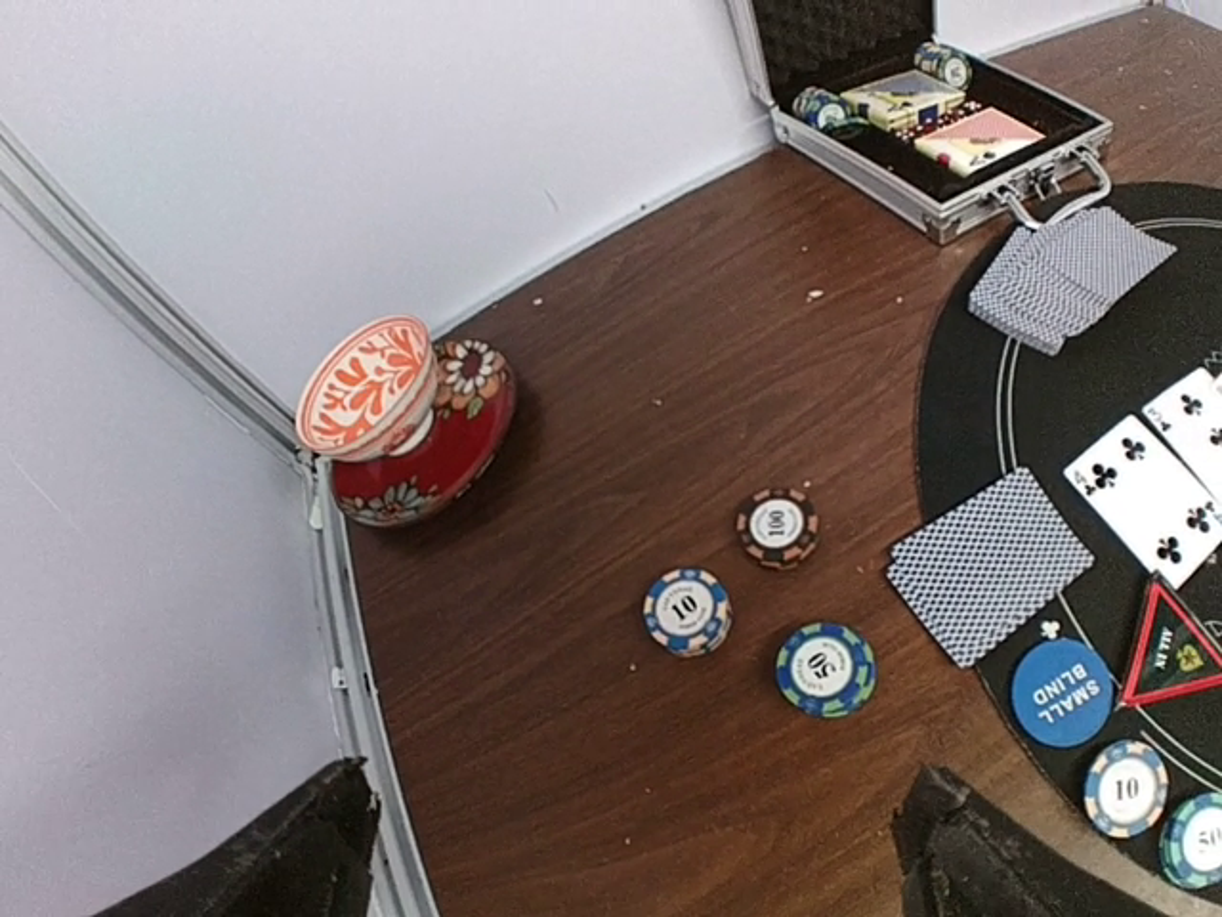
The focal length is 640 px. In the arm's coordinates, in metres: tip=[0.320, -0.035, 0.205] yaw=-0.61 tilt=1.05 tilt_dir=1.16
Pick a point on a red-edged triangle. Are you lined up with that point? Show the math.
Red-edged triangle: at (1177, 658)
Spot straight below the gripper: (783, 836)
Offset right in the picture ≈ 0.194 m
Offset up in the picture ≈ 0.043 m
Picture right, in the arm's axes = (cos(yaw), sin(yaw)) = (cos(-0.61), sin(-0.61)) = (0.820, -0.573)
Picture up, in the arm's axes = (-sin(yaw), cos(yaw)) = (0.573, 0.820)
Move = offset right · picture right + offset up · picture up = 0.194 · (0.820, -0.573) + 0.043 · (0.573, 0.820) = (0.184, -0.076) m
Goal = tip + move = (0.320, -0.035) + (0.184, -0.076) = (0.504, -0.111) m
Distance to move = √(0.184² + (-0.076)²) = 0.199 m
Lined up (within 0.02 m)? 0.199 ≥ 0.02, so no
